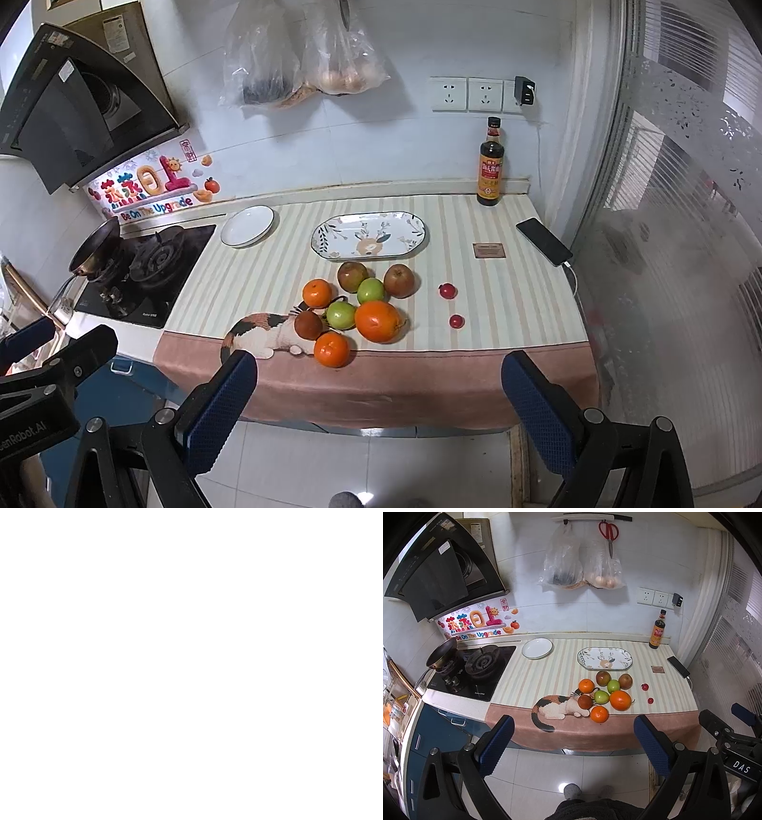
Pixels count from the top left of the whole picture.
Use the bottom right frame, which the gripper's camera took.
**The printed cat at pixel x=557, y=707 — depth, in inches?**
22 inches

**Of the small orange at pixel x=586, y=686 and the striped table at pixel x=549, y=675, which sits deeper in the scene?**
the striped table

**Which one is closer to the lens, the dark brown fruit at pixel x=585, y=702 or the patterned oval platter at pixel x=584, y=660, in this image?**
the dark brown fruit

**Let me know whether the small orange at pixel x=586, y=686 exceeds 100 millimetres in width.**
nope

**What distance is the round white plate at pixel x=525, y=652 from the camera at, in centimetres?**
79 centimetres

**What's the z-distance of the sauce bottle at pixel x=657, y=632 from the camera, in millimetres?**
697 millimetres

